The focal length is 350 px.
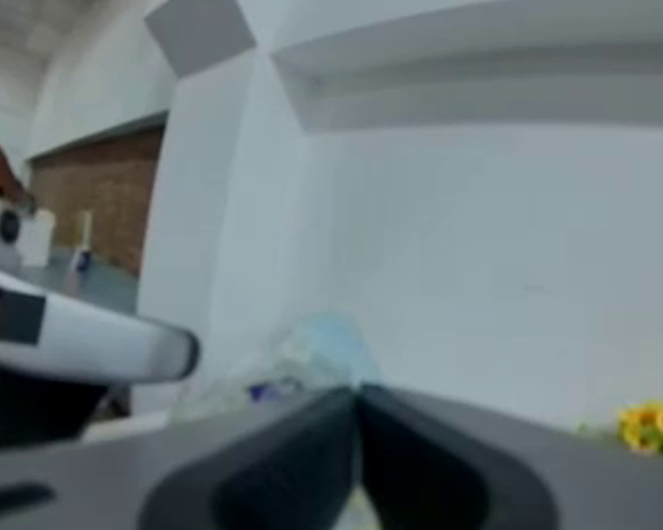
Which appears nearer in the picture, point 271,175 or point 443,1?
point 443,1

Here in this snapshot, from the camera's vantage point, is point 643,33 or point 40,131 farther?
point 40,131

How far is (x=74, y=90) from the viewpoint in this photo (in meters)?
2.17

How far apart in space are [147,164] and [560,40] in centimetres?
155.4

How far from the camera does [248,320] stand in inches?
31.50

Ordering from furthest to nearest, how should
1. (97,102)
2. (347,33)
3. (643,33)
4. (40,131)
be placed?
(40,131), (97,102), (347,33), (643,33)

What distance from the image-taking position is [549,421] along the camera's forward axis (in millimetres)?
498

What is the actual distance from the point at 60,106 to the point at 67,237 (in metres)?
1.30

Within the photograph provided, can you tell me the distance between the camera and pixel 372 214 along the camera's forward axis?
705mm

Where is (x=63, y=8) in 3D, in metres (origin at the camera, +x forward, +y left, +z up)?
(2.702, 3.078, 2.743)

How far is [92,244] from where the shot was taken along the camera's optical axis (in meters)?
1.82

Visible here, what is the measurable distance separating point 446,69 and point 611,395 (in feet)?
2.16

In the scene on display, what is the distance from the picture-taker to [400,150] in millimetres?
667

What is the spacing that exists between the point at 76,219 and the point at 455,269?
8.116 ft

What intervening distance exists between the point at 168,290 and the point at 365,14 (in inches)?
30.36

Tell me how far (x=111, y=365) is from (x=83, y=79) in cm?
290.9

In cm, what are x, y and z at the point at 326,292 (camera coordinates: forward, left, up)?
(77.5, 1.0, -6.2)

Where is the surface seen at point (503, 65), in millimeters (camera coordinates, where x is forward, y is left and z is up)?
(534, -321, 367)

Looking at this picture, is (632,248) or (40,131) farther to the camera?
(40,131)

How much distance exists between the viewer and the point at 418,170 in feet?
2.11

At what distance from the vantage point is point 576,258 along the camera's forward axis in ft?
1.56

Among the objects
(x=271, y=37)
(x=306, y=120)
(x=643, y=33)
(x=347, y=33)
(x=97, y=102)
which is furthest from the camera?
(x=97, y=102)

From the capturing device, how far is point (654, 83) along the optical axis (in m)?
0.38
